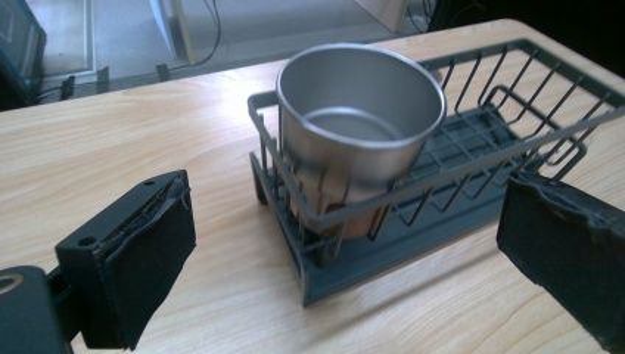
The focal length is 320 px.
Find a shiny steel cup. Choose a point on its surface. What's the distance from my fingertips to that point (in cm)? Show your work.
Where the fingertips would meet: pixel (339, 198), depth ~ 11.4 cm
Shiny steel cup: pixel (363, 108), depth ~ 19.4 cm
Forward = object depth - fingertip depth = 19.4 - 11.4 = 8.0 cm
Right of the fingertips ~ 2.1 cm
Down from the fingertips ~ -4.9 cm
Distance = sqrt(forward**2 + right**2 + down**2) = sqrt(8.0**2 + 2.1**2 + (-4.9)**2) = 9.6 cm
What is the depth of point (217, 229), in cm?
24.3
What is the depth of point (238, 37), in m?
1.714
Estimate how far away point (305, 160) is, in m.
0.145
